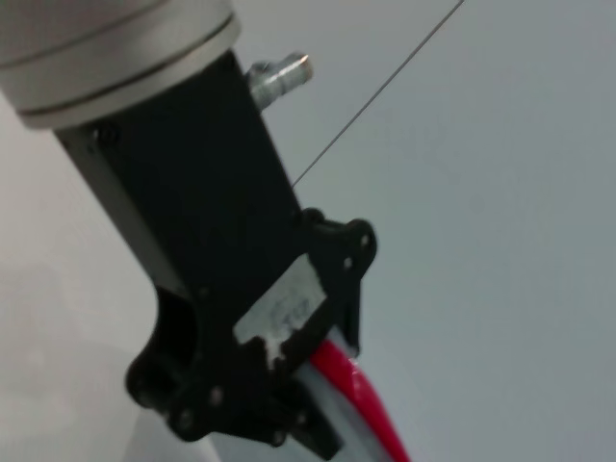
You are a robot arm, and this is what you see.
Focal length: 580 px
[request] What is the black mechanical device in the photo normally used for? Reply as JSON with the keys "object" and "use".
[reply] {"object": "robot gripper", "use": "grasping and holding objects"}
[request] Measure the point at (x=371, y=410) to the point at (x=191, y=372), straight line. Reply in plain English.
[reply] The point at (x=191, y=372) lies at a distance from the point at (x=371, y=410) of about 1.7 inches.
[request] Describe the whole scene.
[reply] A black robot gripper with a silver-grey cylindrical mount reaches down from the upper left. Near its jaws is a pale object with a red stripe, only partly in view. The background is plain pale grey, crossed by a thin dark diagonal line.
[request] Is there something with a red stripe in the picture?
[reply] Yes, there is a red stripe near the bottom of the picture.
